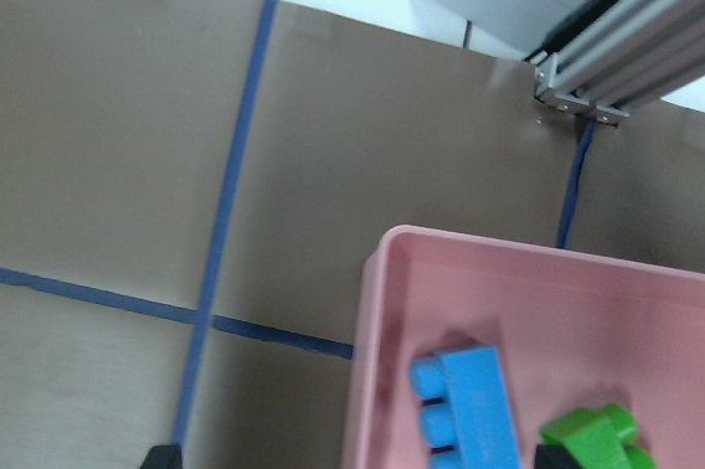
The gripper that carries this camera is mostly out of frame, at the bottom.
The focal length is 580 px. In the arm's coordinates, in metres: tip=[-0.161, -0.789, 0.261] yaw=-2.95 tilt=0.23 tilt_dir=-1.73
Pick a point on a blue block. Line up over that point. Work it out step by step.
Blue block: pixel (469, 421)
Going straight down, the gripper lands at: (309, 363)
Error right in the image ≈ 0.107 m
Error up in the image ≈ -0.039 m
Image right, in the arm's axes = (cos(yaw), sin(yaw)) = (cos(-2.95), sin(-2.95)) = (-0.982, -0.190)
Image up, in the arm's axes = (-sin(yaw), cos(yaw)) = (0.190, -0.982)
Move = error right · image right + error up · image up = 0.107 · (-0.982, -0.190) + (-0.039) · (0.190, -0.982) = (-0.112, 0.018) m
Target = tip + move = (-0.161, -0.789) + (-0.112, 0.018) = (-0.273, -0.771) m
Distance to move = √((-0.112)² + 0.018²) = 0.113 m
Already lined up (within 0.02 m)? 0.113 ≥ 0.02, so no
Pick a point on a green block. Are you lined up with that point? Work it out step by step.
Green block: pixel (596, 436)
Going straight down, the gripper lands at: (309, 363)
Error right in the image ≈ 0.194 m
Error up in the image ≈ -0.052 m
Image right, in the arm's axes = (cos(yaw), sin(yaw)) = (cos(-2.95), sin(-2.95)) = (-0.982, -0.190)
Image up, in the arm's axes = (-sin(yaw), cos(yaw)) = (0.190, -0.982)
Move = error right · image right + error up · image up = 0.194 · (-0.982, -0.190) + (-0.052) · (0.190, -0.982) = (-0.200, 0.014) m
Target = tip + move = (-0.161, -0.789) + (-0.200, 0.014) = (-0.361, -0.775) m
Distance to move = √((-0.200)² + 0.014²) = 0.200 m
Lined up (within 0.02 m)? 0.200 ≥ 0.02, so no
